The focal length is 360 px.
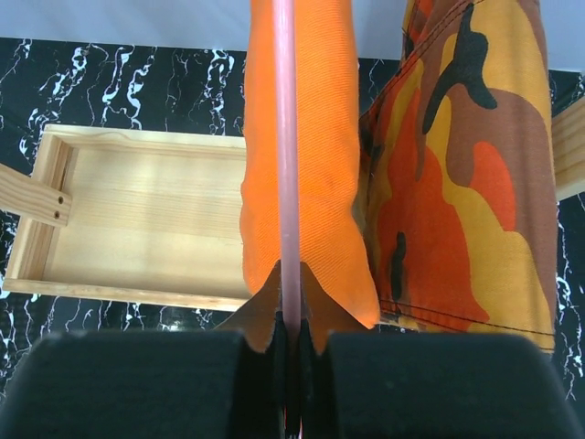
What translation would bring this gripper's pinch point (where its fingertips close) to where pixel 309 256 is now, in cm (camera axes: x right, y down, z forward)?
(0.8, -0.4, 1.8)

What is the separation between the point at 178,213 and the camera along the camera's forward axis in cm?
52.3

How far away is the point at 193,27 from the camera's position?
1.795 ft

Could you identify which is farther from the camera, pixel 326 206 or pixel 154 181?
pixel 154 181

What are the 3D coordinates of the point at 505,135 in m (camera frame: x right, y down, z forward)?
(0.103, -0.043, 0.173)

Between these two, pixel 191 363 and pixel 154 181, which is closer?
pixel 191 363

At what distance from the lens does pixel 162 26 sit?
0.55 metres

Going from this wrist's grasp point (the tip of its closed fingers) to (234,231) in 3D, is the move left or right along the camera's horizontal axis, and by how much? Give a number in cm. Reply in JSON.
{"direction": "left", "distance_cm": 8.7}

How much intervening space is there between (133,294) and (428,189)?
387 millimetres

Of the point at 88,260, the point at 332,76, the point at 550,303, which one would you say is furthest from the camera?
the point at 88,260

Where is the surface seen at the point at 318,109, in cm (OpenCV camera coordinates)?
(1.2, -5.9, 18.6)

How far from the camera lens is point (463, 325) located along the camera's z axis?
18.8cm

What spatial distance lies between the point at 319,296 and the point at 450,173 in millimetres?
135

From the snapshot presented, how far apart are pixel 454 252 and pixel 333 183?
0.259ft

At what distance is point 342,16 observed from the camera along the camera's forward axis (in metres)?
0.20

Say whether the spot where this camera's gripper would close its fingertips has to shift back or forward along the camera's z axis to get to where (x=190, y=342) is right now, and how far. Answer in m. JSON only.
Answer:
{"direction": "back", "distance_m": 0.116}

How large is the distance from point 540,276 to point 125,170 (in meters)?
0.54

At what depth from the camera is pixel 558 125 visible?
21.8cm

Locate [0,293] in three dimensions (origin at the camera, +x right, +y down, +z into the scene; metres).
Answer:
(-0.422, 0.099, 0.505)

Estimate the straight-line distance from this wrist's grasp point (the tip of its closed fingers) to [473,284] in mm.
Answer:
98

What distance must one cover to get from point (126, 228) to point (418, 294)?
0.44 m

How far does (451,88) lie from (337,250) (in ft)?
0.38

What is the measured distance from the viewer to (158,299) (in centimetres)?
45.3

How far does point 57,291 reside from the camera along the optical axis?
1.496 ft

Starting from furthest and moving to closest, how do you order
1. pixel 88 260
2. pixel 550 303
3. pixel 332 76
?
pixel 88 260
pixel 332 76
pixel 550 303

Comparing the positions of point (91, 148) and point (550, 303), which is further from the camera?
point (91, 148)

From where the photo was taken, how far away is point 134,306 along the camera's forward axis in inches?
19.69
